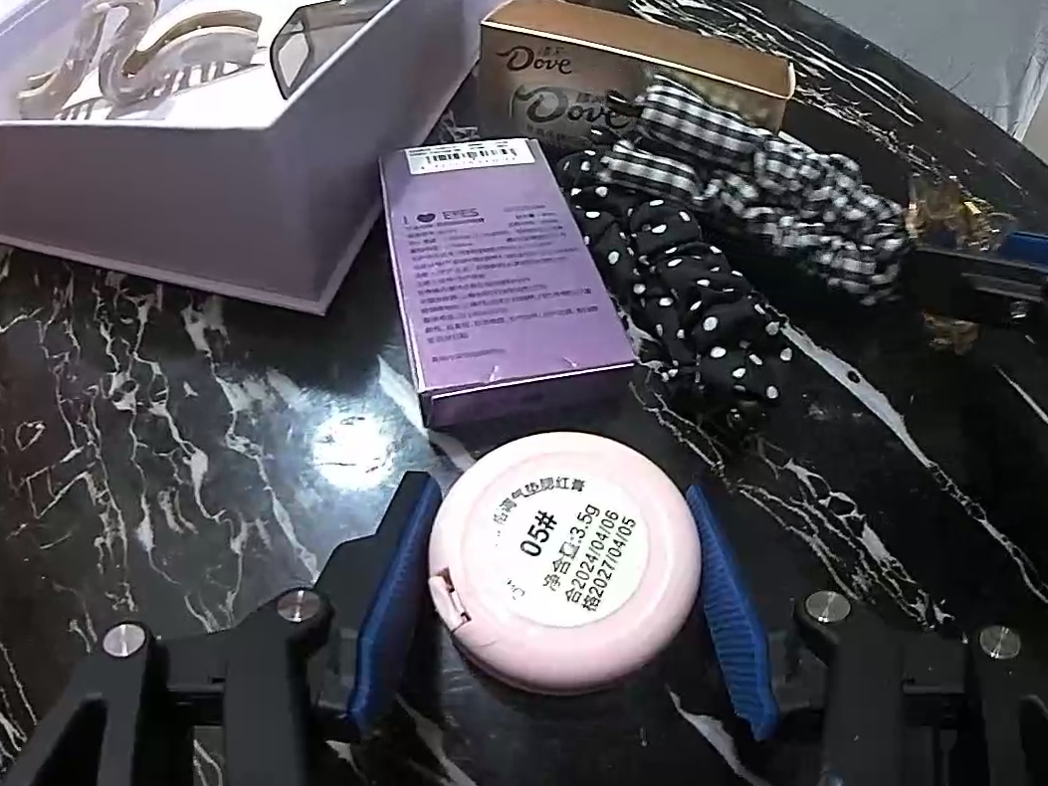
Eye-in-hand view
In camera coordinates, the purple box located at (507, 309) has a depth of 14.1 cm.
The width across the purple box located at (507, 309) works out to 4.9 cm.
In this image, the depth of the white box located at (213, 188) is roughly 12.7 cm.
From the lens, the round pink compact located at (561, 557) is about 9.9 cm away.
